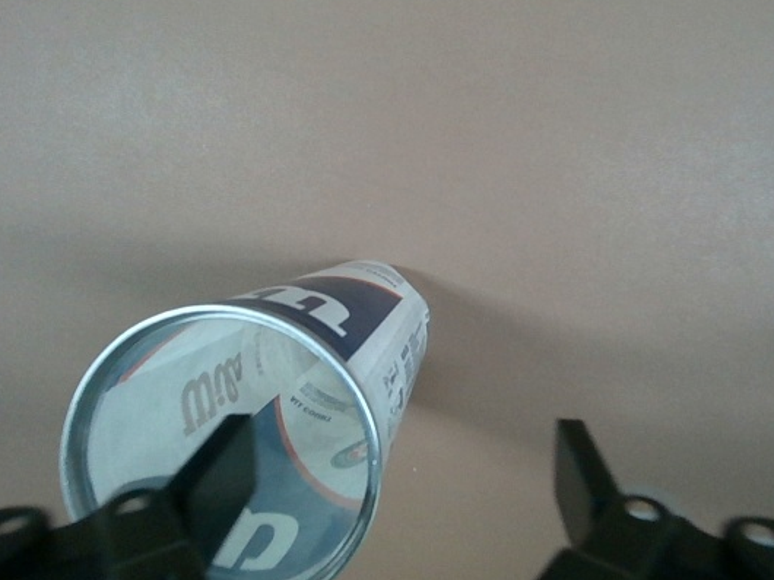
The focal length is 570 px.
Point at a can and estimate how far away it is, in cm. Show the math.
Position in the image: (317, 352)
Edges: (96, 360), (388, 451)
Size in pixels = √((388 - 96)² + (451 - 360)²) = 306 px
Physical size ≈ 7.4 cm
Distance = focal length × physical size / size in pixels = 570 × 7.4 / 306 = 13.8 cm
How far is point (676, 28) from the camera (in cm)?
32.3
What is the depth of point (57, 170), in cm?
34.4
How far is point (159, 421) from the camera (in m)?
0.16
